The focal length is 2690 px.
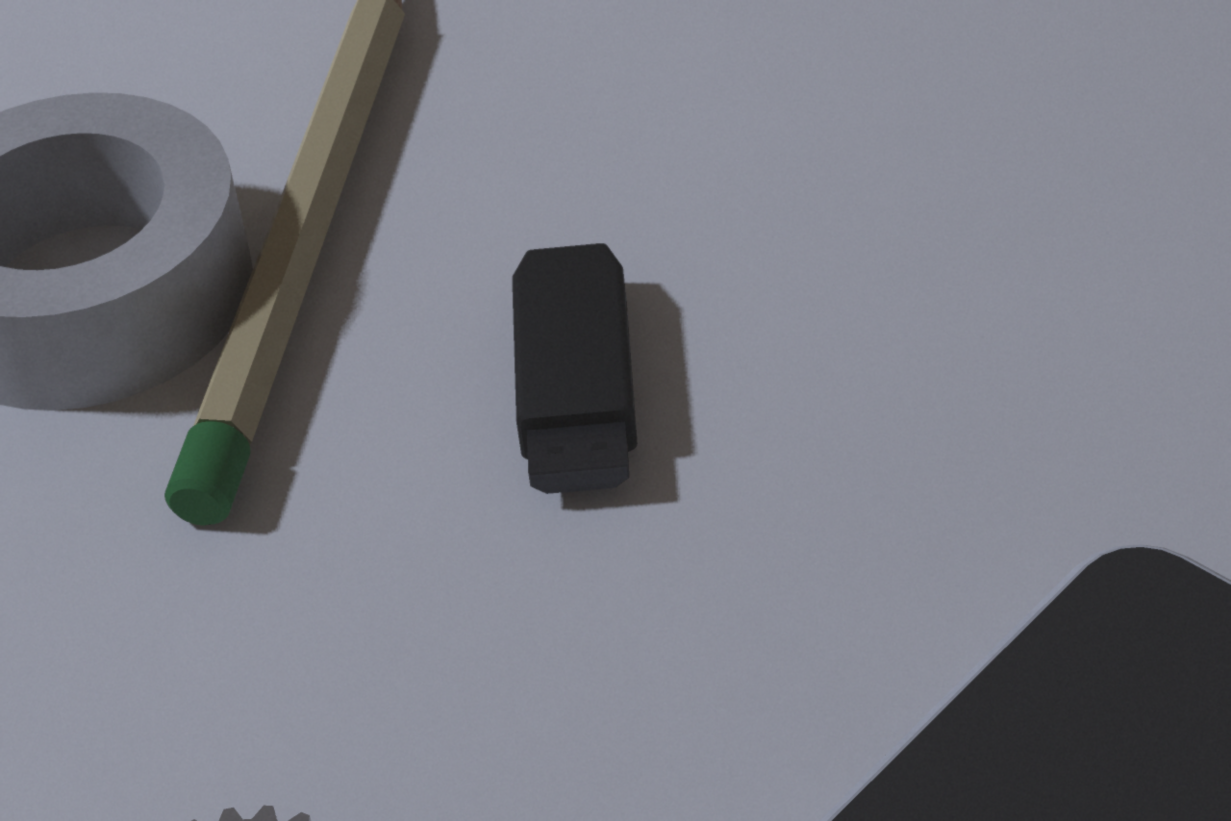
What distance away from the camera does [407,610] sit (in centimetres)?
36.8

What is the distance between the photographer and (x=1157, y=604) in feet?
1.139

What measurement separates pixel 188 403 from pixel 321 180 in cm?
4.5

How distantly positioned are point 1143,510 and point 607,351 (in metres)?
0.079

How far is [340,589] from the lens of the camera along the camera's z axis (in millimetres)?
372

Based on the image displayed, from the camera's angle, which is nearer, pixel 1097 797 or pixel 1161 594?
pixel 1097 797

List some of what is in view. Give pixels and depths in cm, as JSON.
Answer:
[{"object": "plug", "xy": [573, 368], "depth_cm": 38.6}]

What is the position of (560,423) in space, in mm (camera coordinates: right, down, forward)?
(-8, 2, 381)

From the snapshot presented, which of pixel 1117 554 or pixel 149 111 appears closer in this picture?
pixel 1117 554

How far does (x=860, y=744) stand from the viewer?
1.133 ft

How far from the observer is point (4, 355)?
1.296 ft

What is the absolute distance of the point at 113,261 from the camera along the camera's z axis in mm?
396

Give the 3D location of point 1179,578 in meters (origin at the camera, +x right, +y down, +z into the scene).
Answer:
(0.073, 0.022, 0.350)

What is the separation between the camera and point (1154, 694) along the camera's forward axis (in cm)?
33.7

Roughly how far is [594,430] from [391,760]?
0.192 feet

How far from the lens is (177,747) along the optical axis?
0.354 m

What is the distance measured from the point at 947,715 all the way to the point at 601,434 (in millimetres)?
70

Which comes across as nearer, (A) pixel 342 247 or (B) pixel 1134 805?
(B) pixel 1134 805
